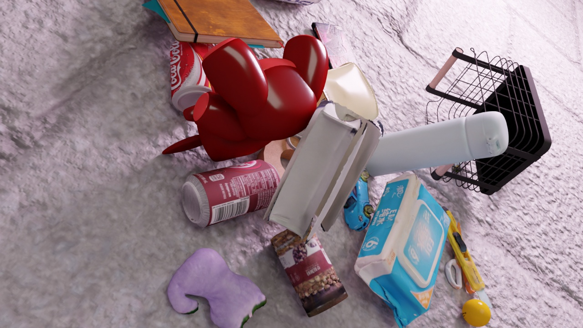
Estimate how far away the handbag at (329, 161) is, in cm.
50.4
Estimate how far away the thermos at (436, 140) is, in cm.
63.5
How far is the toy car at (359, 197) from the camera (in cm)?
62.1
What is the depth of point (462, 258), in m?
0.693
